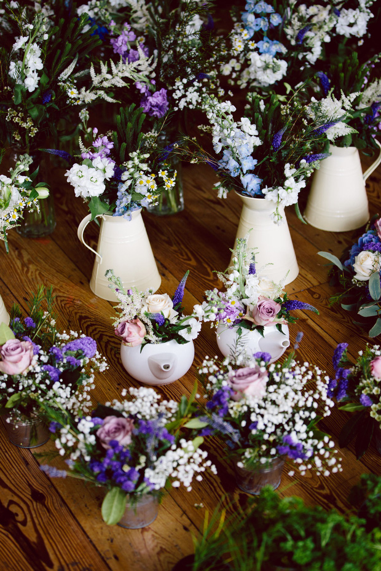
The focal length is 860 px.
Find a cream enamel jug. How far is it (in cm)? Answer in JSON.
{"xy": [121, 254], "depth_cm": 167.8}
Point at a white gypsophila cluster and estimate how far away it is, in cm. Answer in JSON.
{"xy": [282, 414], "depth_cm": 126.3}
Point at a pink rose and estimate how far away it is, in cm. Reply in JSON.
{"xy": [247, 382], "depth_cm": 126.3}
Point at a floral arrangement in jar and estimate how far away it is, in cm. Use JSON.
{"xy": [133, 448], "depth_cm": 121.5}
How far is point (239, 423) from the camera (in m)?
1.27
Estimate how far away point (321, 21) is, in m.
1.85
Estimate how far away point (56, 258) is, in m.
1.86
